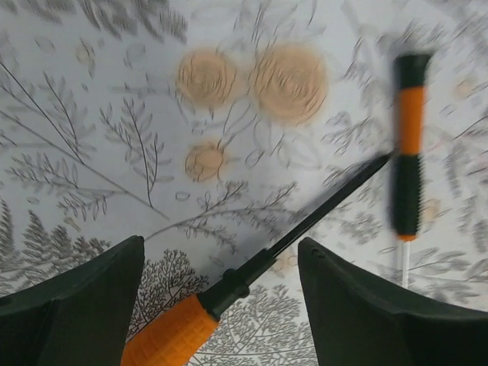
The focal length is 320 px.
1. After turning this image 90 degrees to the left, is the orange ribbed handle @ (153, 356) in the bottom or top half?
Bottom.
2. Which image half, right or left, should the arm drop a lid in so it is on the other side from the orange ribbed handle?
Right.
